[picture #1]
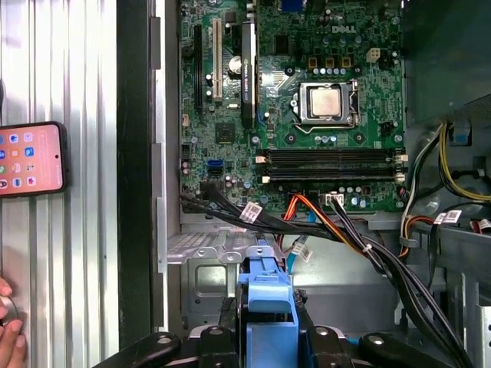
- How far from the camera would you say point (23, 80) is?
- 34.7 centimetres
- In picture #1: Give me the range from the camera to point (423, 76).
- 30.9 centimetres
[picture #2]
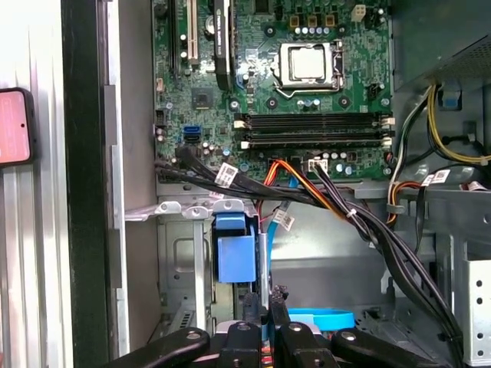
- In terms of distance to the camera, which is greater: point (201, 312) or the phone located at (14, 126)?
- The phone located at (14, 126)
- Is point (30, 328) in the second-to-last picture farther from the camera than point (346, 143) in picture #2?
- Yes
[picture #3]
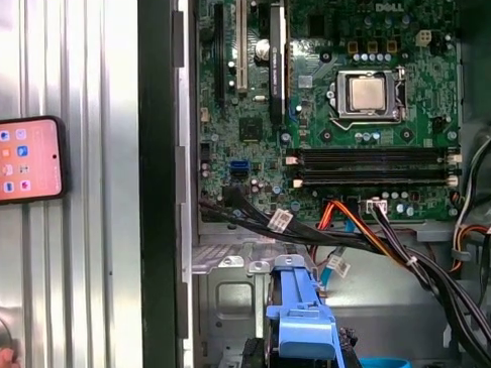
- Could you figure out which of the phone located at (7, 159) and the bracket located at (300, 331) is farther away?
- The phone
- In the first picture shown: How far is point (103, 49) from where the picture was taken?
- 34.7 centimetres
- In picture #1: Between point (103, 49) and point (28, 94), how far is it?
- 10.2 centimetres
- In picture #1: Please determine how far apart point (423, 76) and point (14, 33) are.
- 45.7 centimetres
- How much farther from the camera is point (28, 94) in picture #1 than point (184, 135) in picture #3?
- 12.1 centimetres
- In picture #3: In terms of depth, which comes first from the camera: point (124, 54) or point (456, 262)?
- Point (456, 262)
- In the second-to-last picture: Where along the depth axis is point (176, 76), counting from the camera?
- 30.8 centimetres
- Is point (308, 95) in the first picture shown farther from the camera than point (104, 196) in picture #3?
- No
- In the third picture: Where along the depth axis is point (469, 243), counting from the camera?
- 33.3 centimetres
